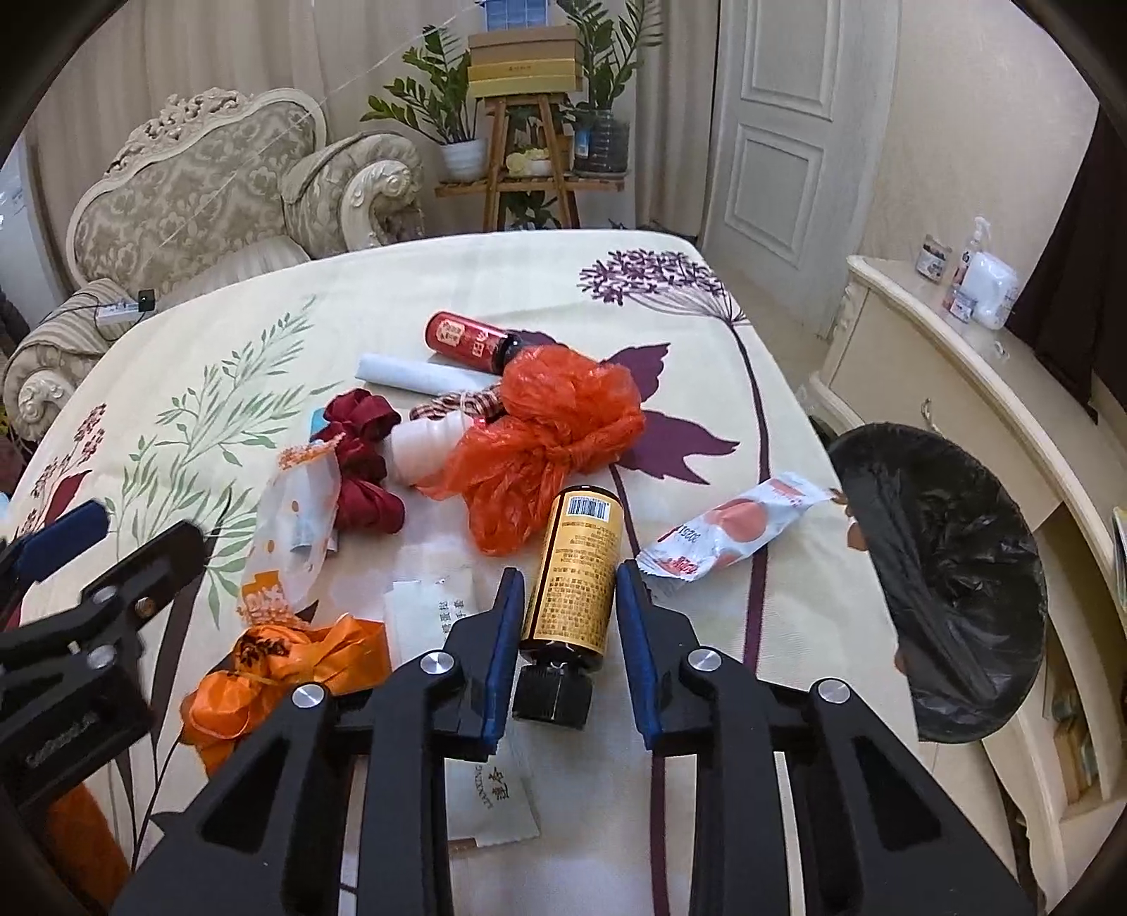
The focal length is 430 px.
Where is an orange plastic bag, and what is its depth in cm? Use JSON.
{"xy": [573, 409], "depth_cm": 14.9}
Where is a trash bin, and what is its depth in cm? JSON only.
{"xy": [913, 520], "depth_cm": 30.6}
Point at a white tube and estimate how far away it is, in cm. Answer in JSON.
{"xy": [432, 380], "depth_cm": 20.6}
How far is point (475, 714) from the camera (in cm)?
6.8
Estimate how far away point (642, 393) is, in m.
0.207
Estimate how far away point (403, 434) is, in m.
0.161
